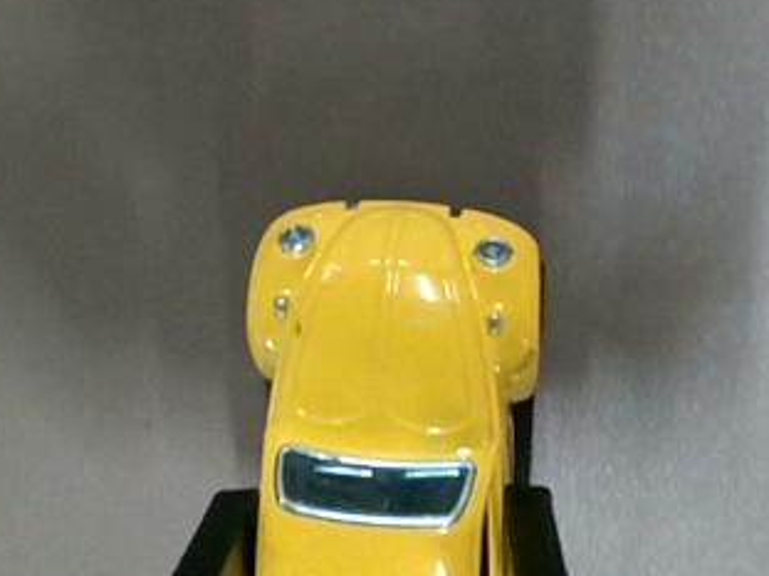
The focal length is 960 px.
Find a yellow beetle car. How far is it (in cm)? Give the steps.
Position in the image: (394, 310)
Edge pixels: (263, 485), (503, 485)
Span in pixels = 503 − 263 = 240 px
Actual span ≈ 3.3 cm
Depth = focal length × actual span ÷ span in pixels = 960 × 3.3 ÷ 240 = 13.2 cm
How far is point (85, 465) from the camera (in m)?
0.175
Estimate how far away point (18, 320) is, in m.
0.170
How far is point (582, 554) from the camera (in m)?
0.172
